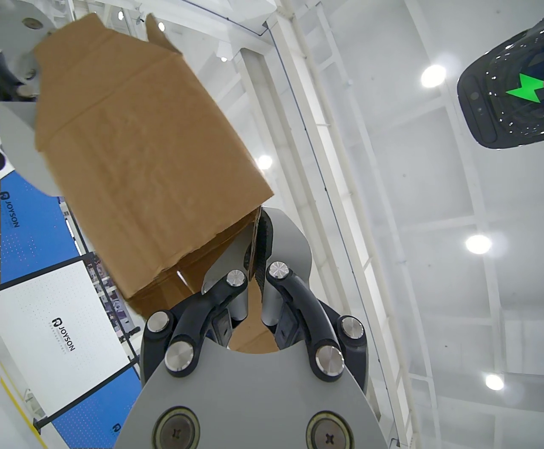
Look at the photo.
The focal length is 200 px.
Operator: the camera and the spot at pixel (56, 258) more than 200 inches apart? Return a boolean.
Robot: false
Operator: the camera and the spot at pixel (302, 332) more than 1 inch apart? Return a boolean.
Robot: true
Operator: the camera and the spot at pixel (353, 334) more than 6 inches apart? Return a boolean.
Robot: false
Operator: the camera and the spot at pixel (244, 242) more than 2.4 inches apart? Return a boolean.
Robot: true
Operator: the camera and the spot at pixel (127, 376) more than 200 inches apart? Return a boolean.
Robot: false
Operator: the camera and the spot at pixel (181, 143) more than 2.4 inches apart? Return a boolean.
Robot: true
